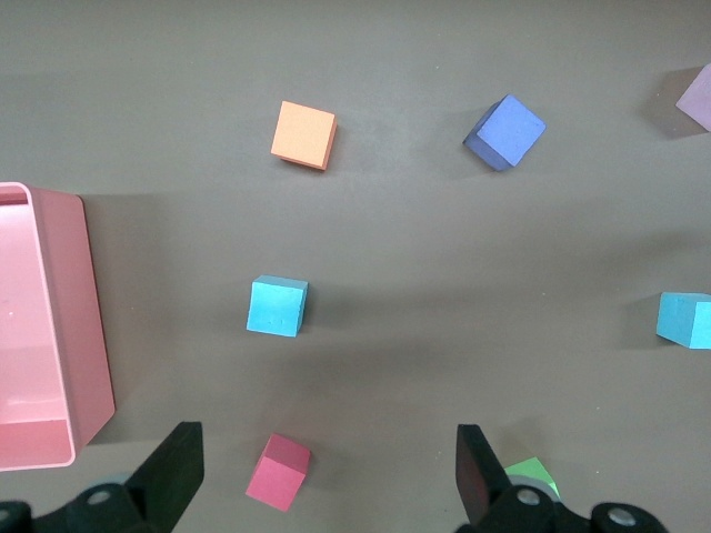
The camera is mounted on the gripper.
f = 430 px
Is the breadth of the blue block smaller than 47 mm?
No

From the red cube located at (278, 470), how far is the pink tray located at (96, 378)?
261 mm

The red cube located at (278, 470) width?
61 mm

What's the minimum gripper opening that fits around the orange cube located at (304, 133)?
64 mm

